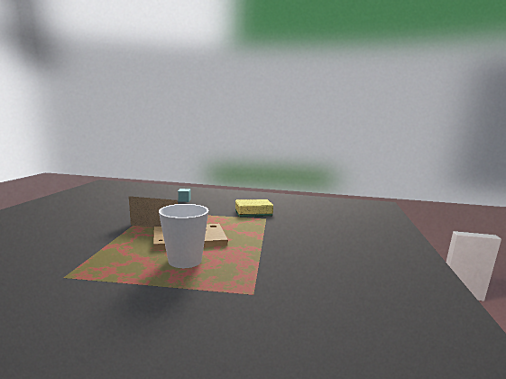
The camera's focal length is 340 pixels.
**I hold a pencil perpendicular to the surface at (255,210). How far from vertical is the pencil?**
89°

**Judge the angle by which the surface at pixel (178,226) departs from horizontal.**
82°

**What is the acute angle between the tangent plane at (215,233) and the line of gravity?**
90°

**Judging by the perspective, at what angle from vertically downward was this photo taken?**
77°

